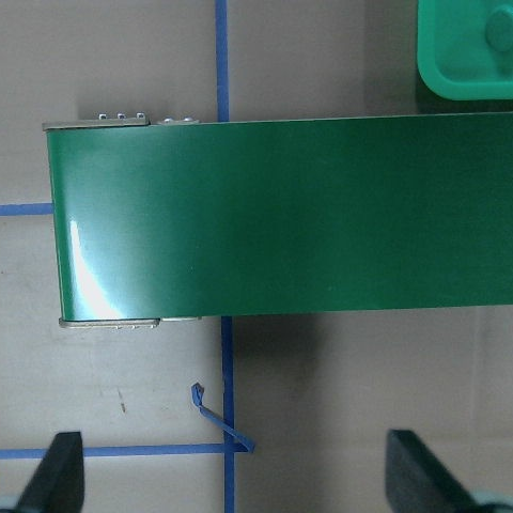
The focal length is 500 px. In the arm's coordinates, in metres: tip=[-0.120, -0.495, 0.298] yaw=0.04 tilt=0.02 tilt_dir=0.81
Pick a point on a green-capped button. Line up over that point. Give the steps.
Green-capped button: at (506, 29)
Where the gripper would land: (213, 301)
Gap right in the image ≈ 0.250 m
Gap up in the image ≈ 0.216 m
Image right, in the arm's axes = (cos(yaw), sin(yaw)) = (cos(0.04), sin(0.04)) = (0.999, 0.040)
Image up, in the arm's axes = (-sin(yaw), cos(yaw)) = (-0.040, 0.999)
Move = gap right × image right + gap up × image up = 0.250 × (0.999, 0.040) + 0.216 × (-0.040, 0.999) = (0.241, 0.226) m
New position = tip + move = (-0.120, -0.495) + (0.241, 0.226) = (0.121, -0.269) m
Length of the move = √(0.241² + 0.226²) = 0.330 m
Lined up before moving (within 0.02 m)? 0.330 ≥ 0.02, so no
